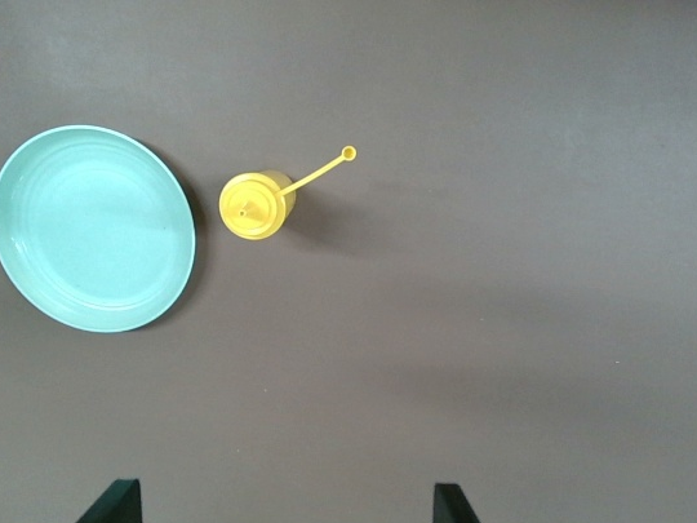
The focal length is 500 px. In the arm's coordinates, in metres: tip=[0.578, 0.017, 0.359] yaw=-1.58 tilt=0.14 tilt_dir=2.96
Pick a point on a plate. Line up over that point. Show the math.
Plate: at (93, 229)
Going straight down, the gripper lands at: (318, 281)
Offset right in the picture ≈ -0.225 m
Offset up in the picture ≈ 0.058 m
Picture right, in the arm's axes = (cos(yaw), sin(yaw)) = (cos(-1.58), sin(-1.58)) = (-0.009, -1.000)
Picture up, in the arm's axes = (-sin(yaw), cos(yaw)) = (1.000, -0.009)
Move = offset right × picture right + offset up × picture up = -0.225 × (-0.009, -1.000) + 0.058 × (1.000, -0.009) = (0.060, 0.224) m
New position = tip + move = (0.578, 0.017) + (0.060, 0.224) = (0.638, 0.241) m
Distance to move = √(0.060² + 0.224²) = 0.232 m
Already lined up (within 0.02 m)? 0.232 ≥ 0.02, so no
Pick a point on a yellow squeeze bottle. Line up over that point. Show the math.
Yellow squeeze bottle: at (257, 200)
Going straight down, the gripper lands at: (318, 281)
Offset right in the picture ≈ -0.038 m
Offset up in the picture ≈ 0.088 m
Picture right, in the arm's axes = (cos(yaw), sin(yaw)) = (cos(-1.58), sin(-1.58)) = (-0.009, -1.000)
Picture up, in the arm's axes = (-sin(yaw), cos(yaw)) = (1.000, -0.009)
Move = offset right × picture right + offset up × picture up = -0.038 × (-0.009, -1.000) + 0.088 × (1.000, -0.009) = (0.088, 0.037) m
New position = tip + move = (0.578, 0.017) + (0.088, 0.037) = (0.666, 0.054) m
Distance to move = √(0.088² + 0.037²) = 0.095 m
Already lined up (within 0.02 m)? 0.095 ≥ 0.02, so no
